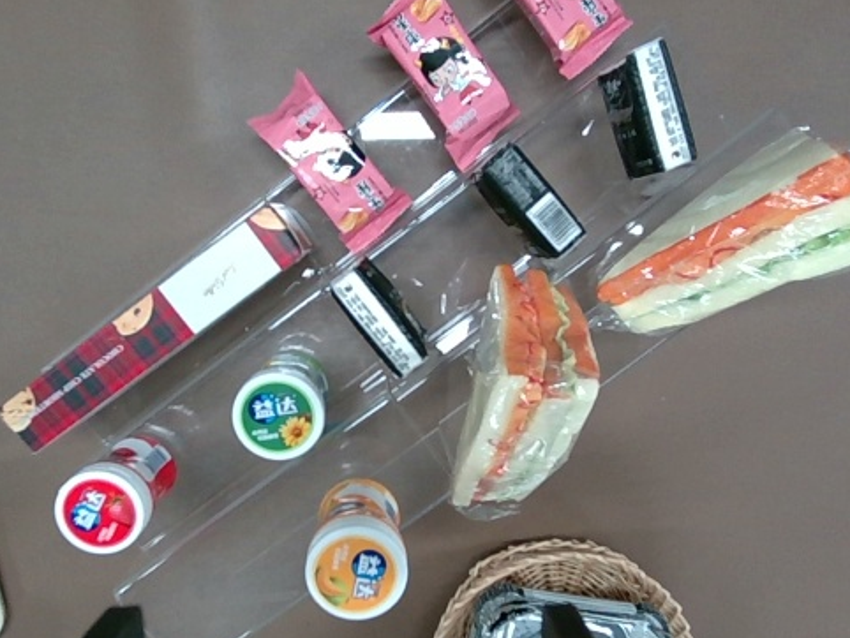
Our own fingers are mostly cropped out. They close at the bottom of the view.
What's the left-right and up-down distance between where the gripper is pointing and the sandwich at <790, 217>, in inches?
Right by 7.9 inches, then up by 4.3 inches.
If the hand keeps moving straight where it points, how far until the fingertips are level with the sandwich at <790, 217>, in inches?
Approximately 7.4 inches.
